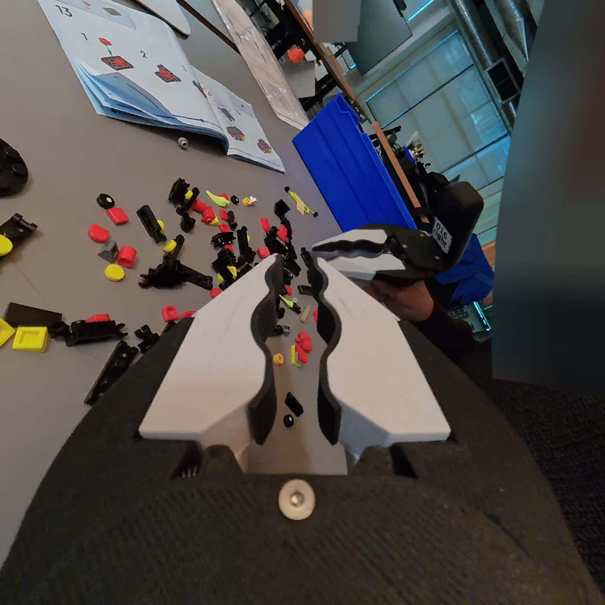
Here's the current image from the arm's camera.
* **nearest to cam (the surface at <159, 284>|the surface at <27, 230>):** The surface at <27, 230>
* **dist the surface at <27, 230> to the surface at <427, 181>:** 188cm
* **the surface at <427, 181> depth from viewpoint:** 169cm
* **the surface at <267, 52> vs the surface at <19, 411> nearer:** The surface at <19, 411>
